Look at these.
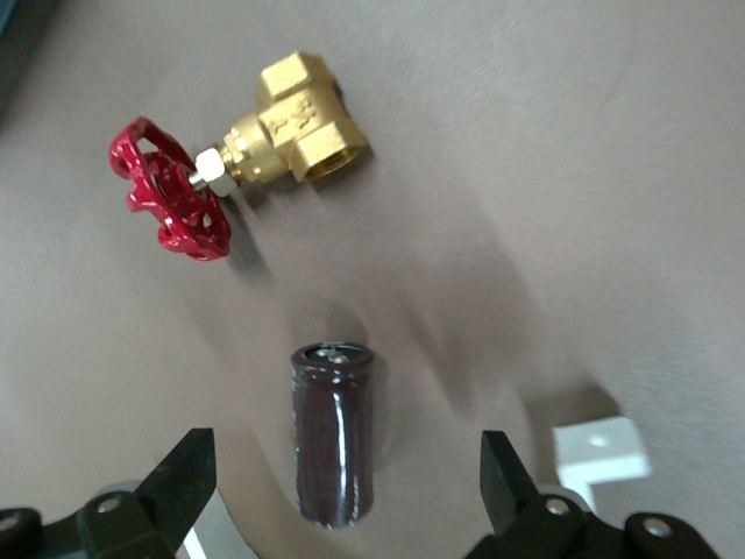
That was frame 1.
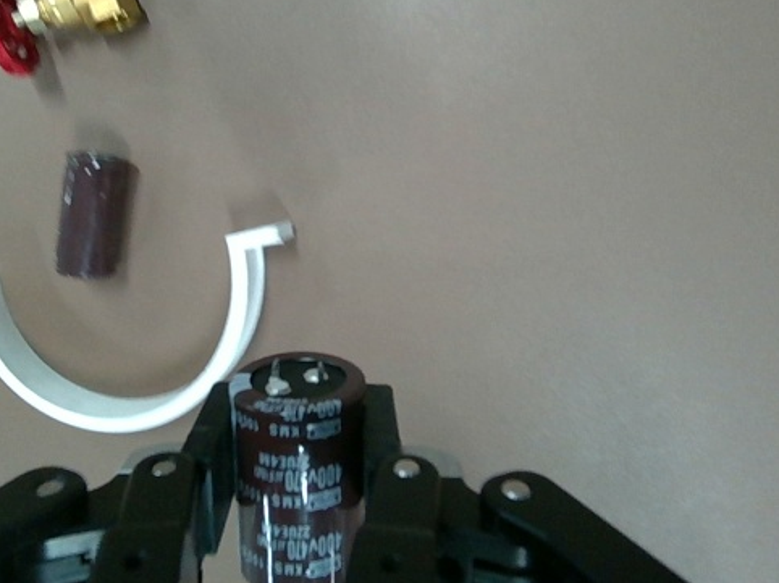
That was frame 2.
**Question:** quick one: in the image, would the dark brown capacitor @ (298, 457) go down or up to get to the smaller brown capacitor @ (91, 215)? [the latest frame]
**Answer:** up

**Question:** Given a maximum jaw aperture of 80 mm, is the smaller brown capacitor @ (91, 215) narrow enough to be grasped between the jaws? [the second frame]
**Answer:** yes

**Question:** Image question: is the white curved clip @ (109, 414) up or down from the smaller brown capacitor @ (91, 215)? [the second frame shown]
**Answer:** down

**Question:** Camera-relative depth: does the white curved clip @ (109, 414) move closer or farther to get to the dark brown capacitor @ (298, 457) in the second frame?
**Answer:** closer

